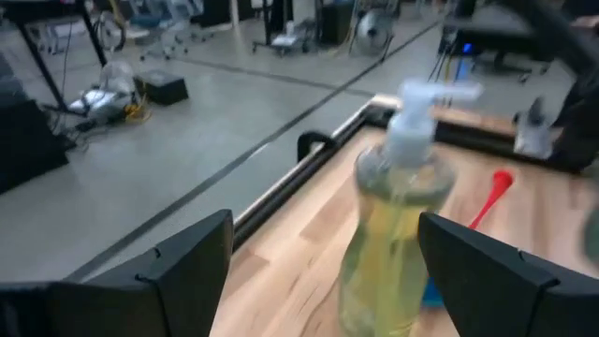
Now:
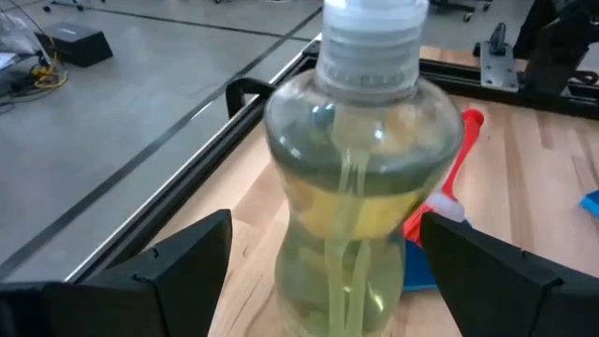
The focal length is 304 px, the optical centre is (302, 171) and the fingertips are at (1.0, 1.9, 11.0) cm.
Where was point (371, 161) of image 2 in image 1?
[406, 193]
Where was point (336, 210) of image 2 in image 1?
[387, 217]
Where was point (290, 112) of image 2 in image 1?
[368, 164]
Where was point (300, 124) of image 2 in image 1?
[373, 170]
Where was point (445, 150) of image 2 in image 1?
[446, 186]
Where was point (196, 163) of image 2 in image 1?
[272, 195]
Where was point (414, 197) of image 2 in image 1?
[425, 209]
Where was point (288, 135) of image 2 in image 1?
[366, 175]
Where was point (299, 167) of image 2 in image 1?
[370, 194]
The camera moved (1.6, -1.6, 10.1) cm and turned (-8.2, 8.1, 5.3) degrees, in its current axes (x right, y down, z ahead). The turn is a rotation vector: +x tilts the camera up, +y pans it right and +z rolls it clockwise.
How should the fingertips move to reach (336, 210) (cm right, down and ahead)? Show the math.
Match in image 1: (387, 217)
Lens distortion: small
Without the rotation = (387, 217) rotated by (8.2, -8.1, -5.3) degrees = (343, 167)
Disparity in y = 167 - 210 = -43 px
Pixels from centre = 167 - 171 = -4 px
Depth = (focal length · move down - pixels from centre · move ahead) / disparity = (304 · (-1.6) - (-4) · 10.1) / (-43) = (-486.4 - (-40.4)) / (-43) = -446 / (-43) = 10.4 cm
Right of the camera = (x - centre x) · depth / focal length = (336 - 302) · 10.4 / 304 = 1.2 cm
Down from the camera = (y - centre y) · depth / focal length = (210 - 171) · 10.4 / 304 = 1.3 cm
From the fingertips = (right, down, depth) - fingertips = (1.2, 1.3, 10.4) - (1.0, 1.9, 11.0) = (0.2, -0.6, -0.6) cm
If I closed now, would that point be between the fingertips? yes
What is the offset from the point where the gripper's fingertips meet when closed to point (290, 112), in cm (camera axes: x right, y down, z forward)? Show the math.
Match in image 1: (368, 164)
Lens distortion: small
Without the rotation = (368, 164) rotated by (8.2, -8.1, -5.3) degrees = (322, 117)
Disparity in x = 322 - 290 = 32 px
Pixels from centre = 322 - 302 = 20 px
Depth = (focal length · move right - pixels from centre · move ahead) / disparity = (304 · 1.6 - 20 · 10.1) / 32 = (486.4 - 202) / 32 = 284.4 / 32 = 8.9 cm
Right of the camera = (x - centre x) · depth / focal length = (290 - 302) · 8.9 / 304 = -0.4 cm
Down from the camera = (y - centre y) · depth / focal length = (112 - 171) · 8.9 / 304 = -1.7 cm
From the fingertips = (right, down, depth) - fingertips = (-0.4, -1.7, 8.9) - (1.0, 1.9, 11.0) = (-1.4, -3.6, -2.1) cm
If I closed now, would that point be between the fingertips? no
